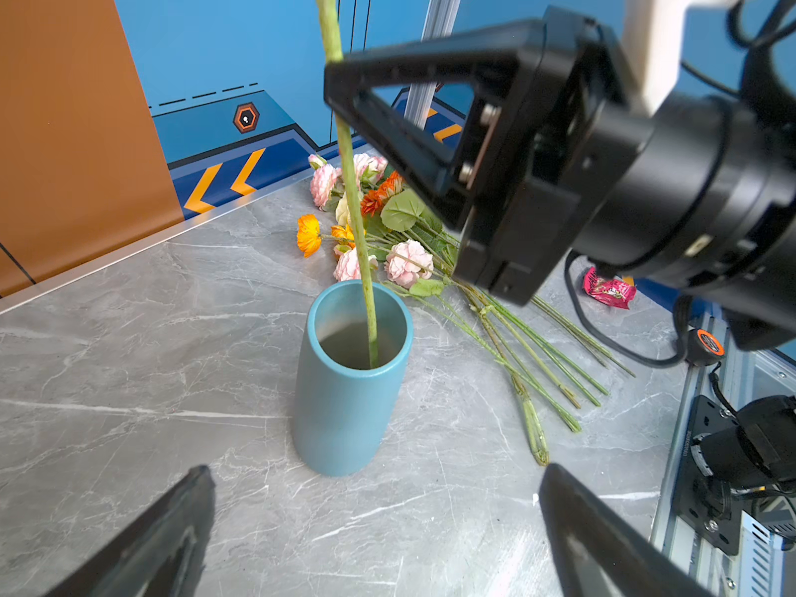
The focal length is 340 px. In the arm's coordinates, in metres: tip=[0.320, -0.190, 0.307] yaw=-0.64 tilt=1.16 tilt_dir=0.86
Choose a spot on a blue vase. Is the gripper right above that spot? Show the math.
Blue vase: pixel (346, 394)
Where the gripper would land: (321, 559)
Offset right in the picture ≈ -0.001 m
Offset up in the picture ≈ 0.069 m
Picture right, in the arm's axes = (cos(yaw), sin(yaw)) = (cos(-0.64), sin(-0.64)) = (0.802, -0.597)
Picture up, in the arm's axes = (-sin(yaw), cos(yaw)) = (0.597, 0.802)
Move = offset right · picture right + offset up · picture up = -0.001 · (0.802, -0.597) + 0.069 · (0.597, 0.802) = (0.040, 0.056) m
Target = tip + move = (0.320, -0.190) + (0.040, 0.056) = (0.360, -0.134) m
Length of the move = √(0.040² + 0.056²) = 0.069 m
Lined up (within 0.02 m)? 0.069 ≥ 0.02, so no
